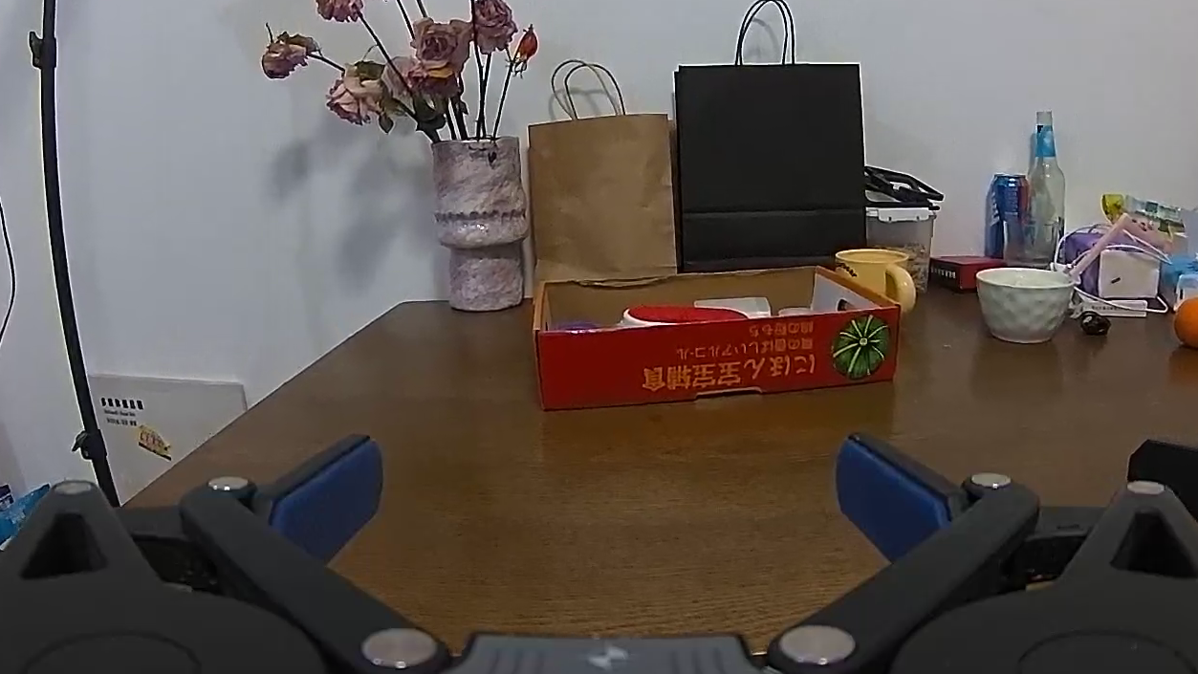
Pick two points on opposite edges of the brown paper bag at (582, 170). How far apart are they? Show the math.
Actual size ≈ 20.6 cm
Edge pixels: (529, 173), (670, 167)
Size in the image = √((670 − 529)² + (173 − 167)²) = 141 px
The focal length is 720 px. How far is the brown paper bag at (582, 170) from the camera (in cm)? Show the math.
Distance = focal length × actual size / size in the image = 720 × 20.6 / 141 = 105.2 cm
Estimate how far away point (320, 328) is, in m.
1.129
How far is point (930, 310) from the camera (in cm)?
86.2
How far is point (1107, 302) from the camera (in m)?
0.748
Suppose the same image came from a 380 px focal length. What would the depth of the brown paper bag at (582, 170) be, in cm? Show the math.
Distance = focal length × actual size / size in the image = 380 × 20.6 / 141 = 55.5 cm
